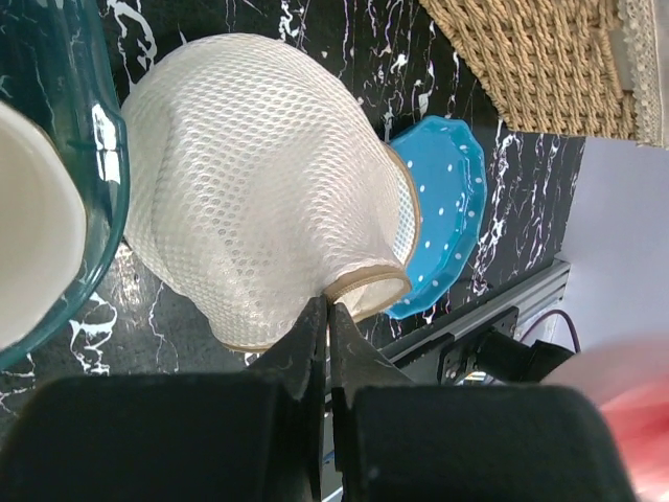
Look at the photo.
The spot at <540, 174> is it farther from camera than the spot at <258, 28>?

yes

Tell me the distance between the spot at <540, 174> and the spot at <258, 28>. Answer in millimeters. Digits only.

472

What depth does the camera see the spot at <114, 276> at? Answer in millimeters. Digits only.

243

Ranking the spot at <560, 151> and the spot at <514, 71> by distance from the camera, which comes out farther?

spot at <560, 151>

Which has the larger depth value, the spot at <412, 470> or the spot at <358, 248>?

spot at <358, 248>

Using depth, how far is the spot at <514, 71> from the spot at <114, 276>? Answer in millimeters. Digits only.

373

